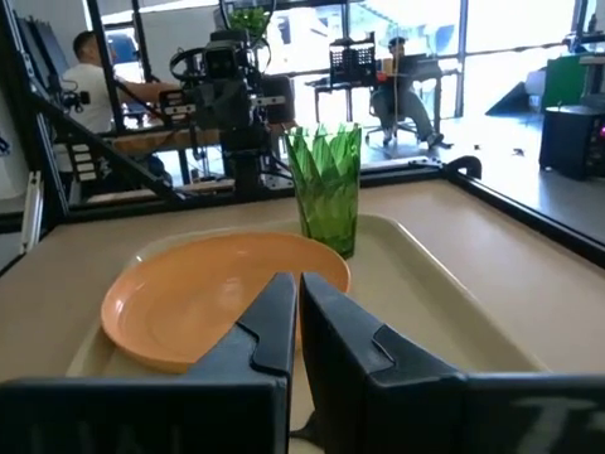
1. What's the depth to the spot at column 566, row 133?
347.6 centimeters
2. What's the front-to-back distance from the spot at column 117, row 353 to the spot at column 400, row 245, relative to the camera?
15.5 centimeters
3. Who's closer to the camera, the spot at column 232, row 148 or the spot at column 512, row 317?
The spot at column 512, row 317
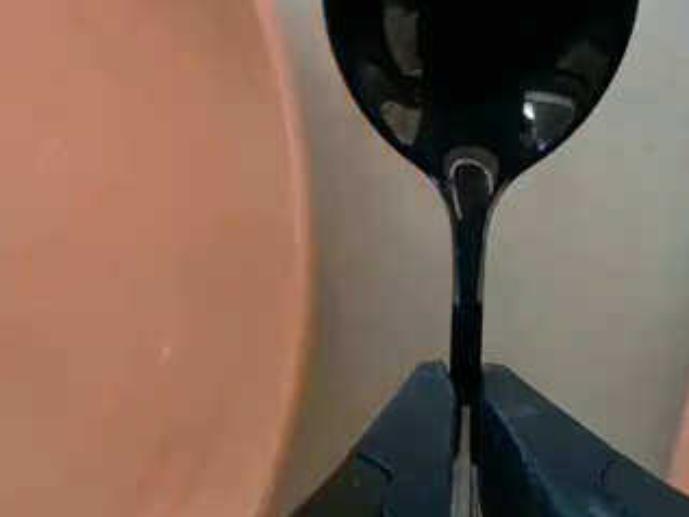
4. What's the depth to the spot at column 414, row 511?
6.3 centimeters
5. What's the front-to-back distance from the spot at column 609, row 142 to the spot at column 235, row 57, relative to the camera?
2.4 centimeters
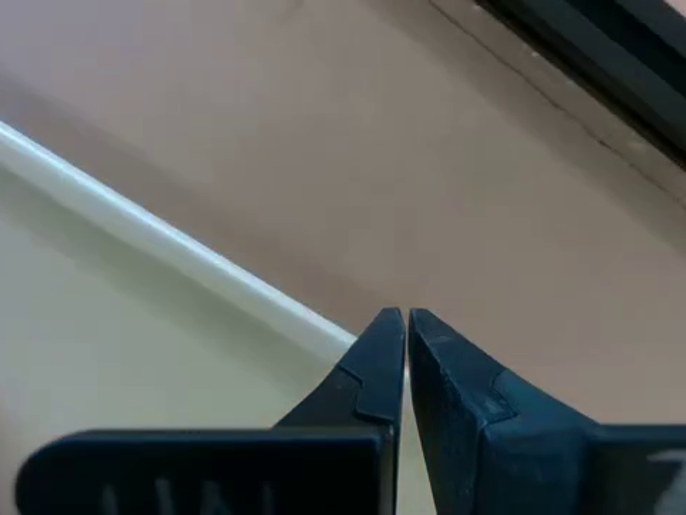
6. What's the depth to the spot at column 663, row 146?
12.6 centimeters
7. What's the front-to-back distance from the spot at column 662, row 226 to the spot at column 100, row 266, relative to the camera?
3.2 centimeters
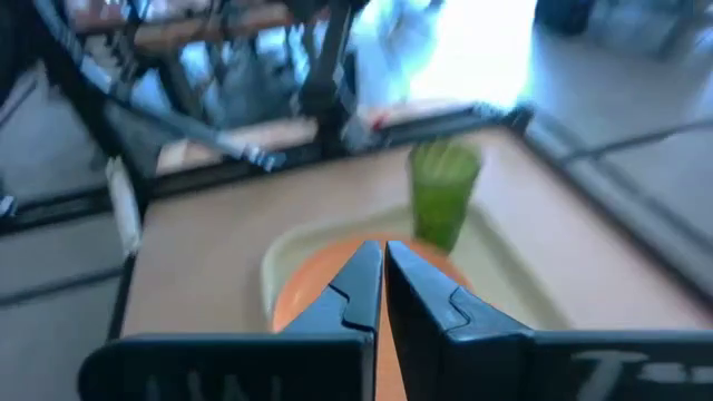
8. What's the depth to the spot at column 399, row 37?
354.5 centimeters
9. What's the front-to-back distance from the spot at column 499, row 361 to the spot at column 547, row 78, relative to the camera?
278.8 centimeters
